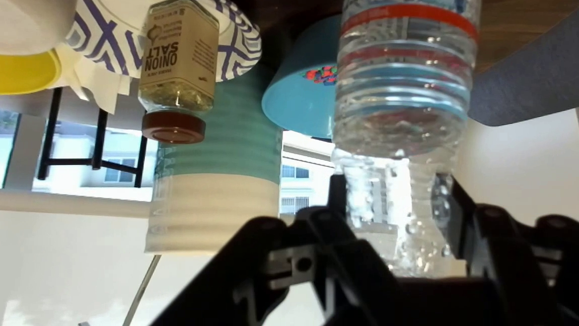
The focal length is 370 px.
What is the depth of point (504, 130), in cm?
124.4
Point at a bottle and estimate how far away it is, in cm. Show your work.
Position in the image: (413, 1)
Edge pixels: (335, 110), (465, 121)
Span in the image = sqrt((465 - 335)^2 + (121 - 110)^2) = 130 px
Physical span ≈ 5.5 cm
Depth = focal length * physical span / span in the image = 370 * 5.5 / 130 = 15.7 cm
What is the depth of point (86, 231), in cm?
73.2
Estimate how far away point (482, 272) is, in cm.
10.5
